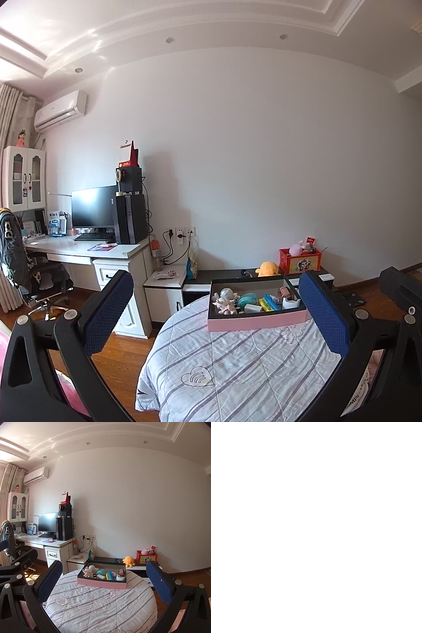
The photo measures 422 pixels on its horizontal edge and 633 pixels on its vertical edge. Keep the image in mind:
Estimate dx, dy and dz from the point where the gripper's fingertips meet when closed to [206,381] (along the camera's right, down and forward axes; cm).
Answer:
(-1.3, 31.3, 17.0)

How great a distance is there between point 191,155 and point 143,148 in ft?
1.48

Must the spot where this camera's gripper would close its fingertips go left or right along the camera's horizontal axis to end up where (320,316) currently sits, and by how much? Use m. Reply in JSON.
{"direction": "right", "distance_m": 0.050}

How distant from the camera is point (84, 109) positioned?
1.68 meters

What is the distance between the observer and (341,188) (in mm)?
1611

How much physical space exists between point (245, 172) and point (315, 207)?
0.72m

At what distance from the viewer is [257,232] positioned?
1.68m

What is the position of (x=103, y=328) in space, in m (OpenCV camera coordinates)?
(-0.049, 0.053, 0.070)

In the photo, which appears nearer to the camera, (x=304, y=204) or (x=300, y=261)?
(x=300, y=261)

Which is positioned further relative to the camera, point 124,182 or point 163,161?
point 163,161

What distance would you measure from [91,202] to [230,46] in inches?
81.11

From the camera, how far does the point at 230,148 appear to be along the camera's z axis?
5.417 feet

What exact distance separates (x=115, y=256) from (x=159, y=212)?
629mm

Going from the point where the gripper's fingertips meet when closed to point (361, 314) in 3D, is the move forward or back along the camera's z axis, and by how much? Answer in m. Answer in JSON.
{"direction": "back", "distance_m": 0.072}

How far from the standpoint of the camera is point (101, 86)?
167.1cm

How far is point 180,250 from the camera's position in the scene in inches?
67.19

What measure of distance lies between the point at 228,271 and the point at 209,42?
221.1 cm

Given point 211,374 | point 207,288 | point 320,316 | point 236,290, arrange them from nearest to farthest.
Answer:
point 320,316
point 211,374
point 236,290
point 207,288

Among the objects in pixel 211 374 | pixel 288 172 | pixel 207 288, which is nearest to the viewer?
pixel 211 374

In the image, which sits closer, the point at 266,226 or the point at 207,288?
the point at 207,288

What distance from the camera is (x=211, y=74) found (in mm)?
1605

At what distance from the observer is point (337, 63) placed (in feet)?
4.86

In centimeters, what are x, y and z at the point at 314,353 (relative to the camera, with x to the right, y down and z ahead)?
(24.1, 33.5, 33.4)

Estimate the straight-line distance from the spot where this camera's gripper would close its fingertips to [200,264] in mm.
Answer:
1660

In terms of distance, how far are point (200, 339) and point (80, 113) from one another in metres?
2.32

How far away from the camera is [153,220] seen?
5.655 ft

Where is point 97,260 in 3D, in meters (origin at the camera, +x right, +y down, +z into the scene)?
(-0.796, 0.340, 1.205)
